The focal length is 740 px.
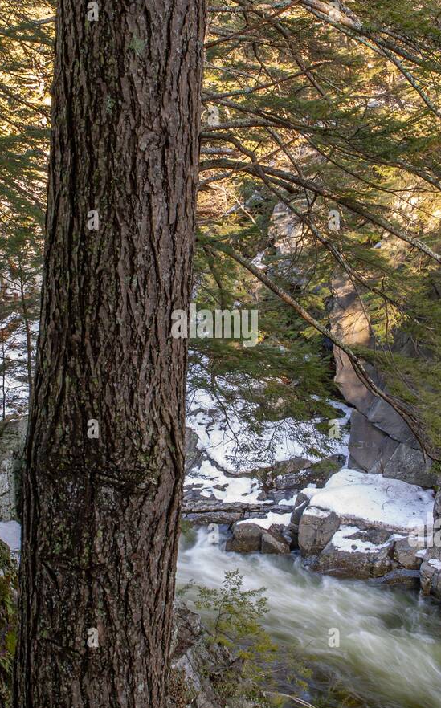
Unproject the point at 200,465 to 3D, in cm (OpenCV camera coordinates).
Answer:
(-47, 263, 1729)

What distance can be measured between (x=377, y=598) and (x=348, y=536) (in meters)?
1.65

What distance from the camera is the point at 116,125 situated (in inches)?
103

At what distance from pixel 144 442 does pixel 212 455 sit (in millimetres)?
15080

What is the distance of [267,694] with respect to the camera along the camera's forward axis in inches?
262

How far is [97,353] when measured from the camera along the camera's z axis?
2616 mm

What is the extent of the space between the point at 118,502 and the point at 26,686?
0.77 meters

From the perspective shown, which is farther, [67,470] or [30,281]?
[30,281]

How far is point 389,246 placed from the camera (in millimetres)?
13056

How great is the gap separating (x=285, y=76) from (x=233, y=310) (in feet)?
8.05

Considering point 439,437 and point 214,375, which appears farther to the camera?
point 214,375

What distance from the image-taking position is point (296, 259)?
6.61m

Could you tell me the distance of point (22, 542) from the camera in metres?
2.78

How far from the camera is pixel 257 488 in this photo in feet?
54.3

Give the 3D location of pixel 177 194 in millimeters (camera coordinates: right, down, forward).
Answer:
(-156, -581, 2699)

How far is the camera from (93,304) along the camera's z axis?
2.61 metres

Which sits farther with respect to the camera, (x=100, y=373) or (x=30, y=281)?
(x=30, y=281)

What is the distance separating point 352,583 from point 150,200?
12.1m

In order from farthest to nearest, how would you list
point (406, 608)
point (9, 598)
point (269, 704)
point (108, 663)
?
1. point (406, 608)
2. point (269, 704)
3. point (9, 598)
4. point (108, 663)

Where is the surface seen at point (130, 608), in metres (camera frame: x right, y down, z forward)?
(-0.32, 0.91, 2.63)

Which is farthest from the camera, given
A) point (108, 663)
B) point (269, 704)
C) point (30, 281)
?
point (30, 281)

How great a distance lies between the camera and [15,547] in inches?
218

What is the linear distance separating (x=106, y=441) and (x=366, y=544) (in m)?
12.4
